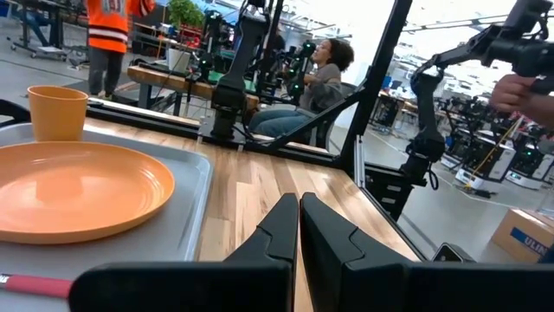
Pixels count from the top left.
Does the plate seen at (70,187) or pixel (377,177) sit farther from the camera?
pixel (377,177)
Does pixel (433,227) or pixel (407,126) sit farther from the camera?
pixel (407,126)
Does pixel (286,232) or pixel (134,173) sit farther from the camera?
pixel (134,173)
Does pixel (41,295) or pixel (499,166) sit farther from the camera?
pixel (499,166)
